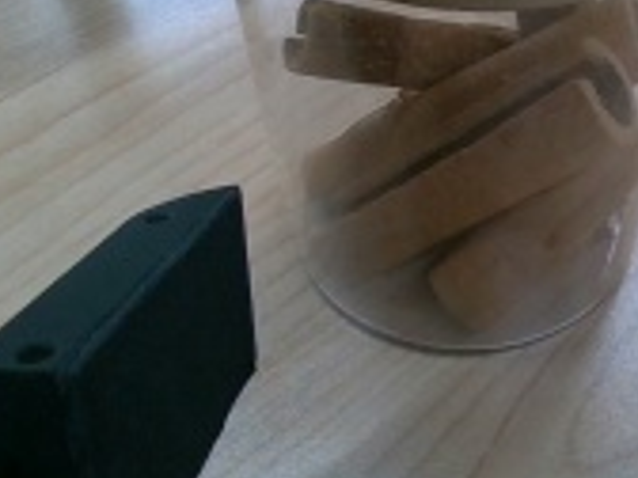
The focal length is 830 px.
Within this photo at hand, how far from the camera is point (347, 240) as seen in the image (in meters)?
0.134

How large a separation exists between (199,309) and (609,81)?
5.8 centimetres

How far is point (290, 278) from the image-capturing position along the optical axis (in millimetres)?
162

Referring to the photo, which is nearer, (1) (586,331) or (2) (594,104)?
(2) (594,104)

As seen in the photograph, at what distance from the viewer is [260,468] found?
0.462ft

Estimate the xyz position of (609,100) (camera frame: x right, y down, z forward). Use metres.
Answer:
(0.039, -0.019, 0.105)

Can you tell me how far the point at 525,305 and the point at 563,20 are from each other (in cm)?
5.7

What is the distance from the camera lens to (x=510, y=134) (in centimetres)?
10.7

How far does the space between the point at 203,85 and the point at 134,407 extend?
0.128 meters

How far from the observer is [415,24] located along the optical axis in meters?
0.097

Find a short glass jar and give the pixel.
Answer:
[469, 47]

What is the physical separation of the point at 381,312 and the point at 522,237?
32 mm

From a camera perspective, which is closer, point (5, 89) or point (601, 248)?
point (601, 248)

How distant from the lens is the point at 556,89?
10.2cm

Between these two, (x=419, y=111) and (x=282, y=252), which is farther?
(x=282, y=252)

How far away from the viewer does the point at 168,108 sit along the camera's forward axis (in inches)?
7.59

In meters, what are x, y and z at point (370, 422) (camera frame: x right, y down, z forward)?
(0.009, 0.031, 0.142)

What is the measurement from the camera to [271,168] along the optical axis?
179 mm
